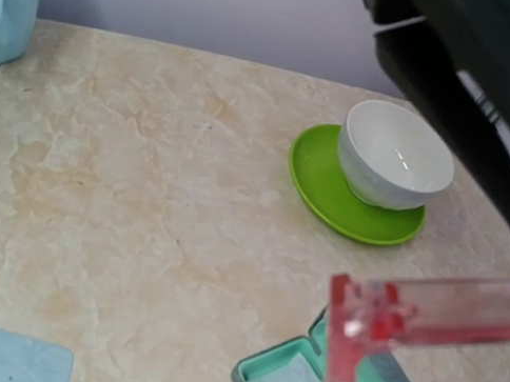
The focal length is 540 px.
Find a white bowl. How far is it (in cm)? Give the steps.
Position in the image: (396, 162)
Opposite edges: (349, 112), (428, 200)
Span in the image = √((428 - 349)² + (200 - 112)²) = 118 px
True span ≈ 11.2 cm
Depth = focal length × true span / span in the image = 540 × 11.2 / 118 = 51.3 cm
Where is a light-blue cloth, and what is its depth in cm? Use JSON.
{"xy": [31, 367], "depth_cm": 30.9}
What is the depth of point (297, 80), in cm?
61.7
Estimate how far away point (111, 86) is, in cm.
48.1
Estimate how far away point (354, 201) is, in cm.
52.8
